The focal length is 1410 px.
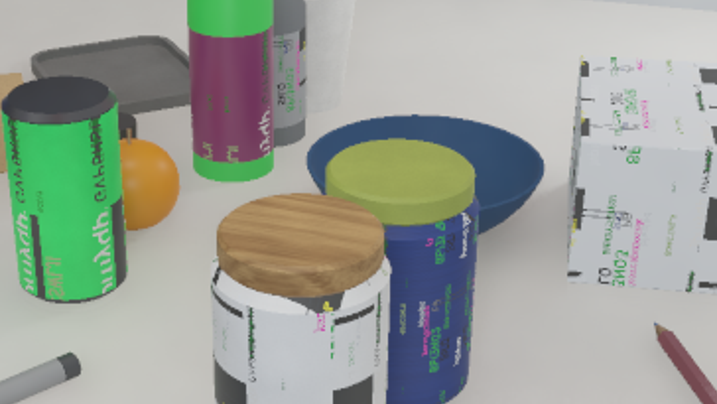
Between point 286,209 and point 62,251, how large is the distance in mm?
227

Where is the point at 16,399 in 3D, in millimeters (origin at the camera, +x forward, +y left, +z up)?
(727, 179, -103)

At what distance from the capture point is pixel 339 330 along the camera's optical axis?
595 millimetres

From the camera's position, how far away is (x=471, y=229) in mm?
701

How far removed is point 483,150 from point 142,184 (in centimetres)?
23.9

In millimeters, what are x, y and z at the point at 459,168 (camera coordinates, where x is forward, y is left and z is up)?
(707, -50, 17)

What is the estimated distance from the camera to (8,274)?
857 mm

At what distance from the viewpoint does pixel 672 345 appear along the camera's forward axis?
781mm

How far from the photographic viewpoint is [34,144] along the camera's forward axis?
2.553ft

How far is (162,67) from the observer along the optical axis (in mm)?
1171

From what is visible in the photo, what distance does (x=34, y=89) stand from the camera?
805 mm

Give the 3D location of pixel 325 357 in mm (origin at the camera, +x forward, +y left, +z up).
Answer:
(598, 14, -66)

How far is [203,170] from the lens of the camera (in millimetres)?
985

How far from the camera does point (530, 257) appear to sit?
0.891 m
